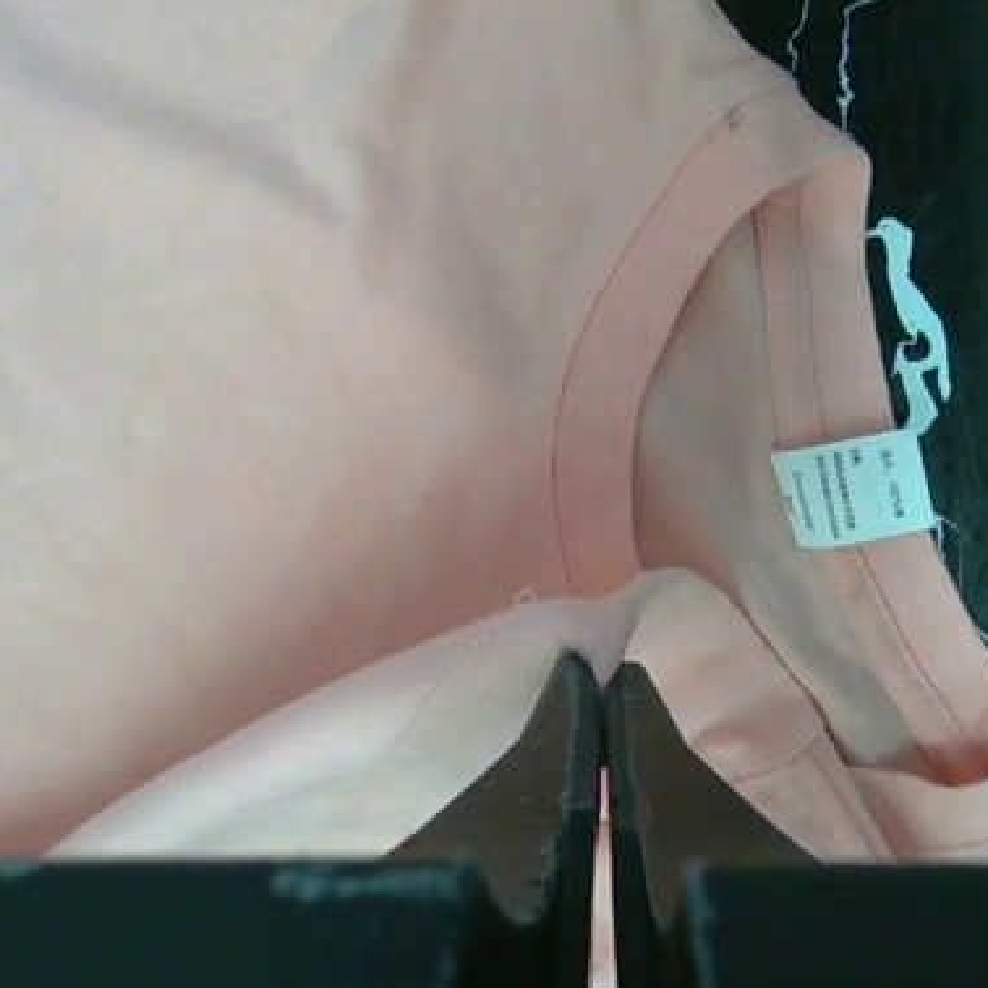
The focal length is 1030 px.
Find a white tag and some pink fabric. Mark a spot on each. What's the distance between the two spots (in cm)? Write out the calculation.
White tag: at (856, 490), depth ≈ 24.7 cm
Pink fabric: at (309, 317), depth ≈ 25.8 cm
Difference in the image plane ≈ 14.2 cm
Depth difference = 25.8 - 24.7 = 1.1 cm
Straight-line distance = sqrt(difference in the image plane^2 + depth difference^2) = sqrt(14.2^2 + 1.1^2) = 14.2 cm
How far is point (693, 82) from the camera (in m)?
0.238
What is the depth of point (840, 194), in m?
0.242
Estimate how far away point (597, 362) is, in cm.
25.5
